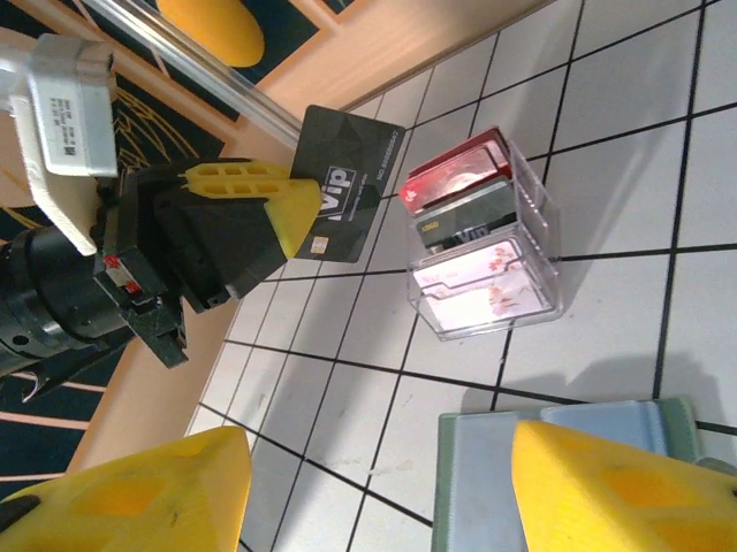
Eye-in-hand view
Between the dark card located at (347, 185) and the box located at (486, 239), the one that lies farther from the camera is the box.
A string stretched from the box located at (486, 239) to the card holder located at (478, 461) would measure 5.8 in.
The card holder located at (478, 461) has a depth from the camera of 11.7 in.
Between the dark card located at (347, 185) and the spot at pixel (570, 54), the distance is 12.0 in.
The distance from the spot at pixel (525, 514) to the spot at pixel (27, 224) is 29.9 in.
